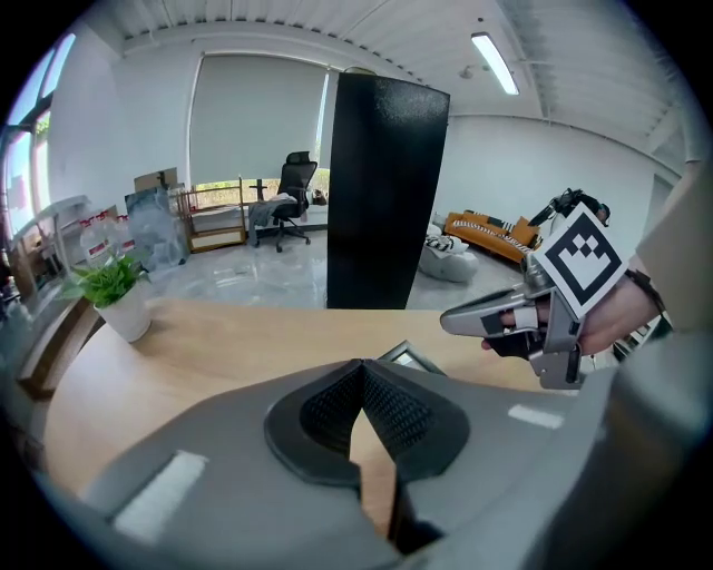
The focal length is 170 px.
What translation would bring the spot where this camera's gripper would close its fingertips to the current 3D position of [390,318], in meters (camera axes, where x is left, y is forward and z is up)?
(-0.058, 0.238, -0.025)

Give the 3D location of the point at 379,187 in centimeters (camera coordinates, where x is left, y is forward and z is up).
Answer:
(-6.2, 48.3, 29.6)

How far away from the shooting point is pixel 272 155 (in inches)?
68.14

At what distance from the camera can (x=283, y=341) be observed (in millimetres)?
267

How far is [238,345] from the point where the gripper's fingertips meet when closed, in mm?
255

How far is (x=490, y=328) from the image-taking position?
0.14 metres

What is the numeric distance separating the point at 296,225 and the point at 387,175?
202.3 cm

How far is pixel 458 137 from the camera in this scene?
101.04 inches

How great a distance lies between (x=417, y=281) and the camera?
4.829 ft

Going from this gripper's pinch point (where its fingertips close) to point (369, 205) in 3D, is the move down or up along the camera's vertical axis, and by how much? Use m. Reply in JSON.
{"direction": "up", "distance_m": 0.300}

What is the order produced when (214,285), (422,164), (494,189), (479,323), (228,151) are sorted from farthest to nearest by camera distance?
1. (494,189)
2. (228,151)
3. (214,285)
4. (422,164)
5. (479,323)

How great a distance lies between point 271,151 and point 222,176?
692mm

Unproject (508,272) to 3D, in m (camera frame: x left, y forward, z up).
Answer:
(-2.253, 2.052, 0.151)

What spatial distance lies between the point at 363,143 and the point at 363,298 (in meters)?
0.56

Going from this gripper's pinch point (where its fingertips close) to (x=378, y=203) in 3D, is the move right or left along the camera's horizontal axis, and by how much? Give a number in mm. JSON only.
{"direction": "right", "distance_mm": 52}

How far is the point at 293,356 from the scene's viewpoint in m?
0.25

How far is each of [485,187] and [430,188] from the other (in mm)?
3423

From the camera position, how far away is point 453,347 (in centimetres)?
29.0

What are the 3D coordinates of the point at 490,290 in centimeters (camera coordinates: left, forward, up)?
(-137.0, 149.6, -8.3)

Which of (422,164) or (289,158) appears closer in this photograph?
(422,164)

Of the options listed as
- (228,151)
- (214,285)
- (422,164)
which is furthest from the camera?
(228,151)

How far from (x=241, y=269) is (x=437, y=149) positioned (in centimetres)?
156.2

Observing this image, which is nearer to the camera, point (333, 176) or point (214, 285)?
point (333, 176)

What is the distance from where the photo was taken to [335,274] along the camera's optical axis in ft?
2.06

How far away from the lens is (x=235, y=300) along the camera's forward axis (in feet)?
3.20

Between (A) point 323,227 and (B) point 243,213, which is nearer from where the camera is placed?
(B) point 243,213

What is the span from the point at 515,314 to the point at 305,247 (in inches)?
75.05
